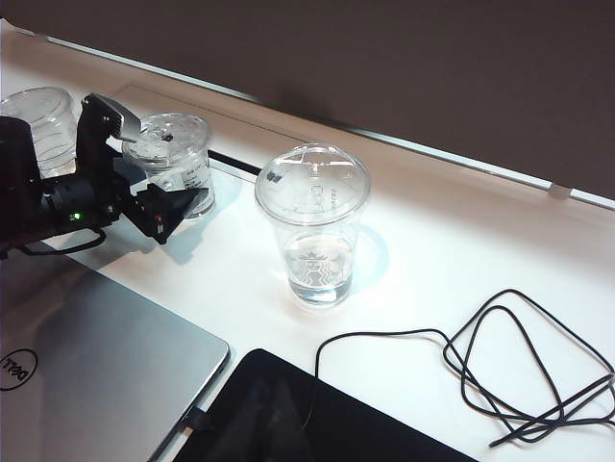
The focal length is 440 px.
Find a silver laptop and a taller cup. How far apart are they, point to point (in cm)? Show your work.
Silver laptop: at (103, 371), depth: about 39.2 cm
Taller cup: at (312, 190), depth: about 35.0 cm
Difference across the image: about 24.5 cm
Depth difference = 39.2 - 35.0 = 4.2 cm
Straight-line distance = sqrt(difference across the image^2 + depth difference^2) = sqrt(24.5^2 + 4.2^2) = 24.9 cm
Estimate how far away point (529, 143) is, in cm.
49.3
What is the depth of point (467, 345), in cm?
40.8
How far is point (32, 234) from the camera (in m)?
0.400
